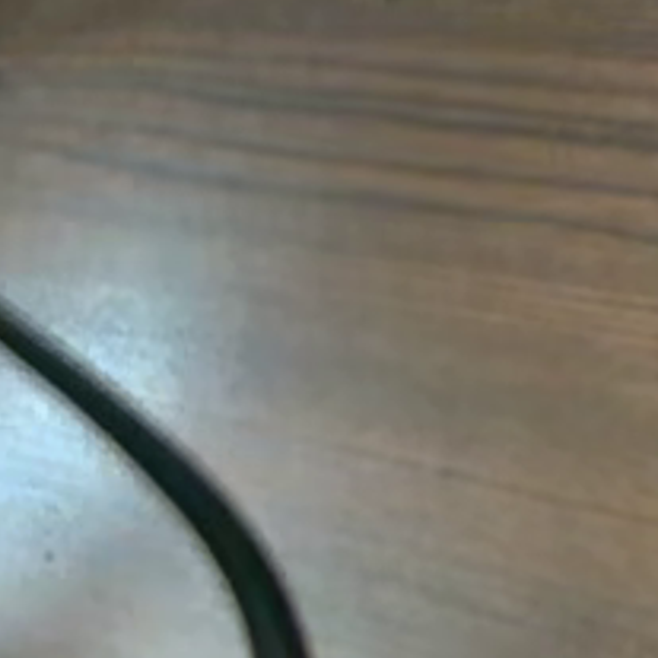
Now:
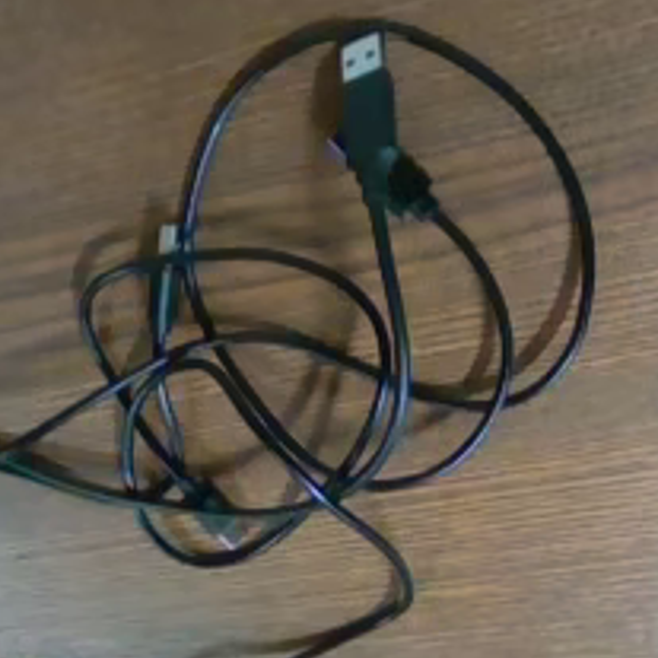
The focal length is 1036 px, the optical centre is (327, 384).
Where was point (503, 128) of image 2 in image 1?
out of view
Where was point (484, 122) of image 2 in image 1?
out of view
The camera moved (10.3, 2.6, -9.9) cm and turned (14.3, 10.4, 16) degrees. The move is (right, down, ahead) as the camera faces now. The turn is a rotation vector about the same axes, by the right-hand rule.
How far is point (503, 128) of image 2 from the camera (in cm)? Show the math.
In image 1: out of view, so can't triangulate
Estimated depth ~ 28.4 cm
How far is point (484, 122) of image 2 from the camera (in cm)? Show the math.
In image 1: out of view, so can't triangulate
Estimated depth ~ 28.4 cm
